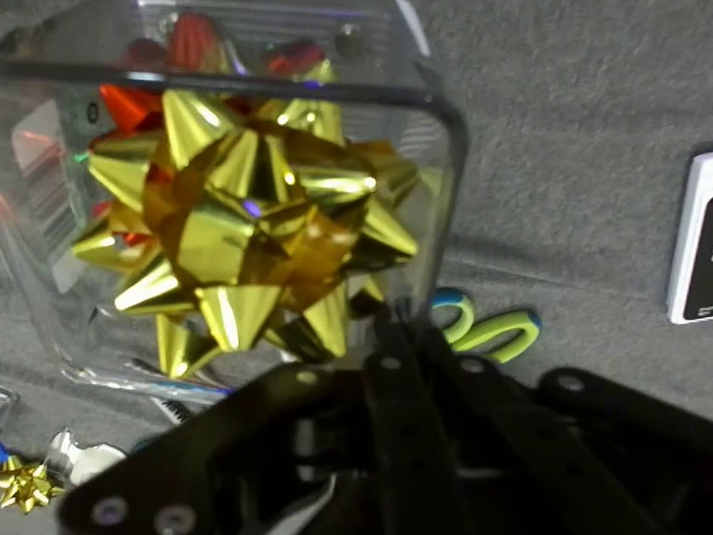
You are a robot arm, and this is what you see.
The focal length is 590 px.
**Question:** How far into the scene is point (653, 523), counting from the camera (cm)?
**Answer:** It's 8.1 centimetres away.

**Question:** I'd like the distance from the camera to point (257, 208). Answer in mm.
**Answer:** Roughly 128 millimetres from the viewpoint.

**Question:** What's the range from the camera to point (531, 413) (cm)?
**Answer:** Estimated at 10.6 centimetres.

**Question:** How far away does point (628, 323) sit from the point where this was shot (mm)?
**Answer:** I'd say 455 millimetres.

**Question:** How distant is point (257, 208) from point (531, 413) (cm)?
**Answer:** About 6.8 centimetres apart.

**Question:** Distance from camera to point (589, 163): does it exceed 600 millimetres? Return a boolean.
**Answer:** false

